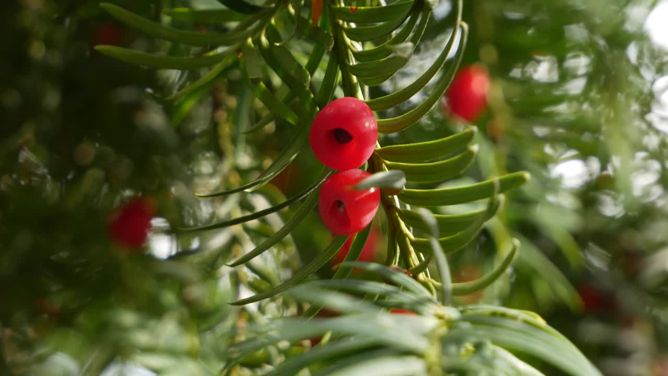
The pair of red berries at (345, 154) has a depth from the camera of 12.7 centimeters.
Relative to the camera, the red berry at (344, 133) sits at a depth of 12.7 centimeters.
The direct distance between the red berry at (344, 133) and the pair of red berries at (345, 154) works out to 0.3 centimeters.
Taking depth into account, the surface at (422, 305) and the glossy green leaf at (259, 212) are 2.9 centimeters apart.
